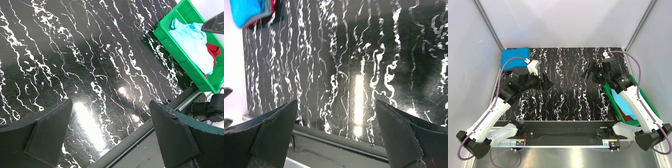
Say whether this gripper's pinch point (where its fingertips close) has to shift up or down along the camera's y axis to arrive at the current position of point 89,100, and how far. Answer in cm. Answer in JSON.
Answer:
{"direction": "down", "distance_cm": 2.6}

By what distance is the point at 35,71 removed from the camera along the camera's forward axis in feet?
1.181

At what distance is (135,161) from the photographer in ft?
1.376

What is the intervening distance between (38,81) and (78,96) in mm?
112

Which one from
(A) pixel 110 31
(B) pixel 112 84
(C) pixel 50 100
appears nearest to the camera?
(C) pixel 50 100

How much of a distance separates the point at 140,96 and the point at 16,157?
1.414 ft

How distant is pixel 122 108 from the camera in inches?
17.30

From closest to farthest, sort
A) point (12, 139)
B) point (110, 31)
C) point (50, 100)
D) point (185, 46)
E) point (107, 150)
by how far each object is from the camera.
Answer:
point (12, 139) → point (50, 100) → point (107, 150) → point (110, 31) → point (185, 46)

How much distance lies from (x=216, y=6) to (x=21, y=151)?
0.824m

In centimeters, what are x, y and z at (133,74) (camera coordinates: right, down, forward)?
(7.2, -3.8, 47.9)

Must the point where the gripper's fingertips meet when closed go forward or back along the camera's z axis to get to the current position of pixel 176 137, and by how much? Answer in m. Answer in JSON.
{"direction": "back", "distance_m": 0.058}

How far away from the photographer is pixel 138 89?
477mm

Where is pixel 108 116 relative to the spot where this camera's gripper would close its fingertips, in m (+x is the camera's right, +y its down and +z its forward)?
(-0.011, 0.075, 0.267)

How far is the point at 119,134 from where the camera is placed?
42.0 centimetres

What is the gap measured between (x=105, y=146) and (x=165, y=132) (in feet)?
1.065

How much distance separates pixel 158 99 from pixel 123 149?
21.7cm

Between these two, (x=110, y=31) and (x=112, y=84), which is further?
(x=110, y=31)

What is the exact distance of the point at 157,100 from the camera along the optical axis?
49.9 centimetres

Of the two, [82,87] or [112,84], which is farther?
[112,84]

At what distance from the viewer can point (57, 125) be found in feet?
0.361

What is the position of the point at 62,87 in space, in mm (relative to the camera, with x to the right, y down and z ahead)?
(-139, 8, 380)

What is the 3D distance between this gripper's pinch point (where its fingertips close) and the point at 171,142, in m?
0.072

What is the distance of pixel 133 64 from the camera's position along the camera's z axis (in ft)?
1.599

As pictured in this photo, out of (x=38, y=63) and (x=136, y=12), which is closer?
(x=38, y=63)

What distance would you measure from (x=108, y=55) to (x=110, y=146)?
0.284 m

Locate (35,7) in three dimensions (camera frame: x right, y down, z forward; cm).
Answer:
(-22.4, -22.5, 39.0)

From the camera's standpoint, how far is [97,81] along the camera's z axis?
0.423 m
